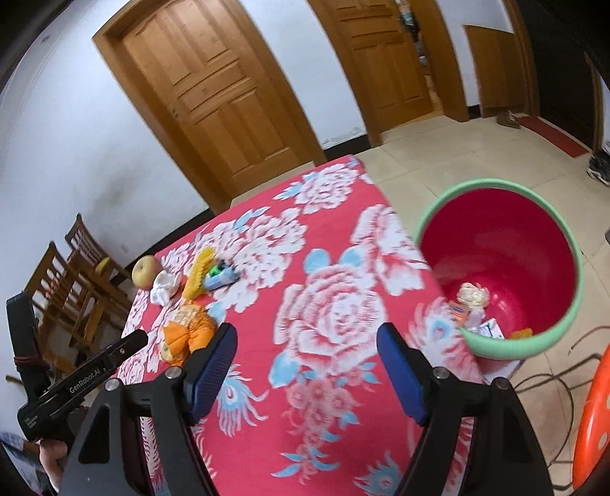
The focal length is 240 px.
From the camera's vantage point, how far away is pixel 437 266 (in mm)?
349

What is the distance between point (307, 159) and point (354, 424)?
1.87 m

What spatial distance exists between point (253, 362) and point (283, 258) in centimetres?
13.5

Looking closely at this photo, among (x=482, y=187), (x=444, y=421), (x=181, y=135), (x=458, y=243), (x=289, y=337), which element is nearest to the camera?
(x=444, y=421)

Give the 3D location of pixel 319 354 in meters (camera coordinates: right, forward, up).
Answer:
(0.012, 0.197, -0.079)

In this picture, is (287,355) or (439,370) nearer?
(439,370)

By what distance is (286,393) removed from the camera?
0.18 m

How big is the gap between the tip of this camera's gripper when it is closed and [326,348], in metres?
0.08

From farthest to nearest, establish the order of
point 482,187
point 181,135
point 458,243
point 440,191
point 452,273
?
1. point 181,135
2. point 440,191
3. point 452,273
4. point 458,243
5. point 482,187

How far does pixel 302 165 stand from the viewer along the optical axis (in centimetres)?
178.6

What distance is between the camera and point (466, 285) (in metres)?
0.39

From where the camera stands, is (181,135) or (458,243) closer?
(458,243)

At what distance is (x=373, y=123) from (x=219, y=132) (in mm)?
1151

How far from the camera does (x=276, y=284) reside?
274mm

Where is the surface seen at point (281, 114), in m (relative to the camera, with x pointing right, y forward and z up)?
(-0.178, 1.466, 1.108)

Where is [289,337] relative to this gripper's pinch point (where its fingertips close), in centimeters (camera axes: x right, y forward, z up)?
(-1.6, 9.1, -3.4)

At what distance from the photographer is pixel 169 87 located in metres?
1.14

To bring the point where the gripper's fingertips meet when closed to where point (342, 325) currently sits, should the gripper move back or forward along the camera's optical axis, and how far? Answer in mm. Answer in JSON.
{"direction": "forward", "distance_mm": 76}

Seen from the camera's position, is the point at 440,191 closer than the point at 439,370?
No

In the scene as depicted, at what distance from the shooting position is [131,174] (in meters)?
1.38

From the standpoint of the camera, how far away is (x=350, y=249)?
0.26 meters

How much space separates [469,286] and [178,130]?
6.411ft

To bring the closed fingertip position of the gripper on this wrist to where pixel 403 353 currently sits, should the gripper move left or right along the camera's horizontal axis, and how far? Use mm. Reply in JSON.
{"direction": "right", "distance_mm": 38}

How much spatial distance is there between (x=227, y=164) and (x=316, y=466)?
196.2 centimetres

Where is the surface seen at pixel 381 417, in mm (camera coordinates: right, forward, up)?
(56, 141, -113)

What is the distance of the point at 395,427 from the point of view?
0.430ft

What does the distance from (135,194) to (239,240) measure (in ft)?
5.98
